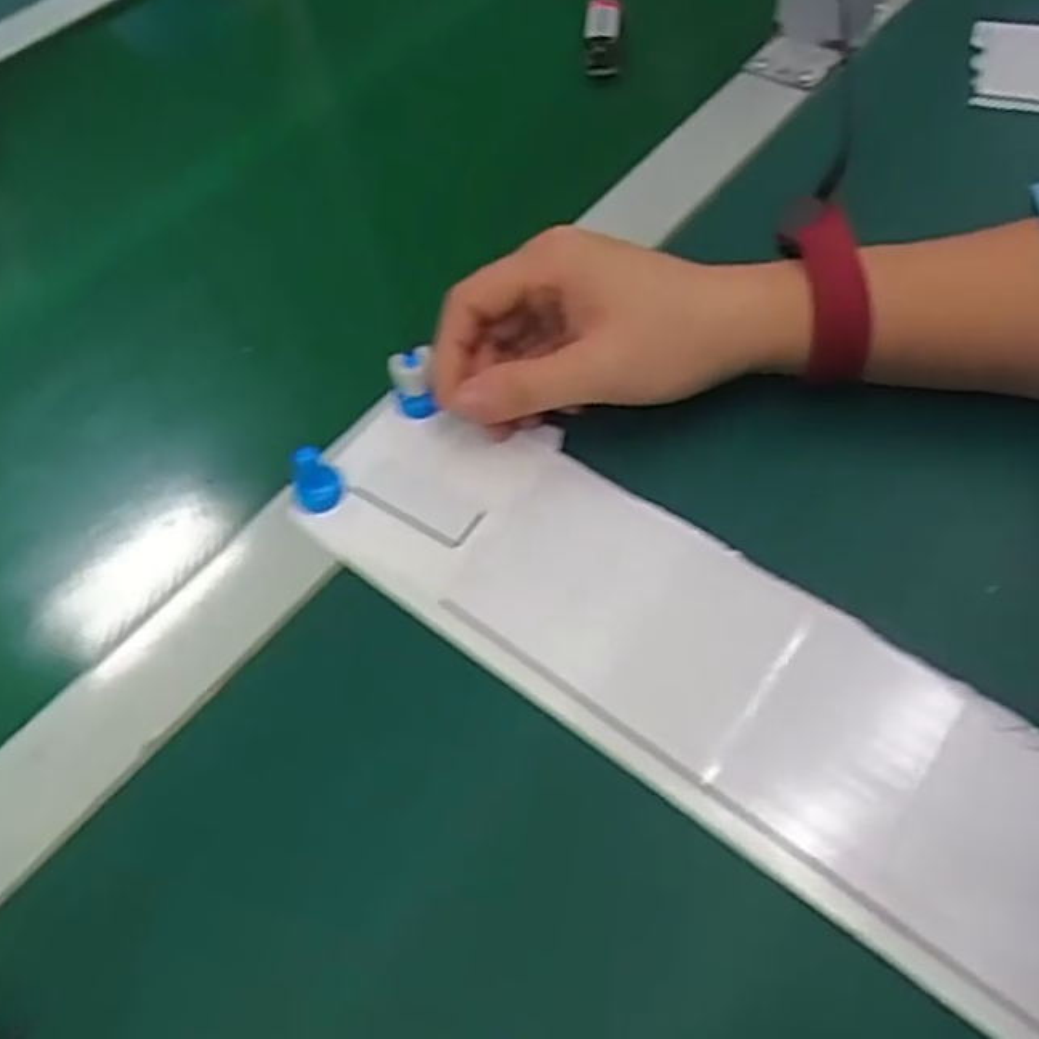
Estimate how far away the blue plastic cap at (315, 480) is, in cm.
34.7
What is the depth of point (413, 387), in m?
0.355
